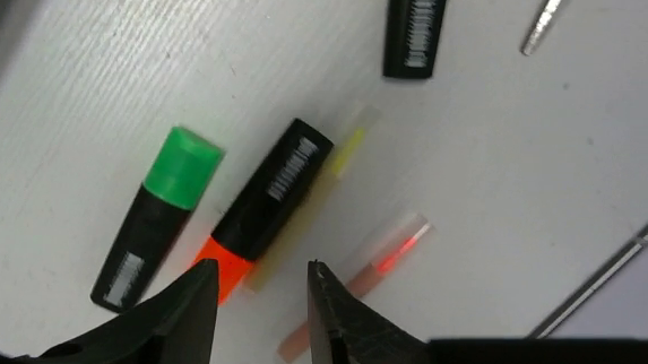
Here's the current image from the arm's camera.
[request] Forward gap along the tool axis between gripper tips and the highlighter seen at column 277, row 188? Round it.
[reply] Estimated 7 centimeters.
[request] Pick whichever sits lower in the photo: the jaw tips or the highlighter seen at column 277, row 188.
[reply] The jaw tips are lower in the photo.
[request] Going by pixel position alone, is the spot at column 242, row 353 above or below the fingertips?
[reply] In the shot, the spot at column 242, row 353 is below the fingertips.
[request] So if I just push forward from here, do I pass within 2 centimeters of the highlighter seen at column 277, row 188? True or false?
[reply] False
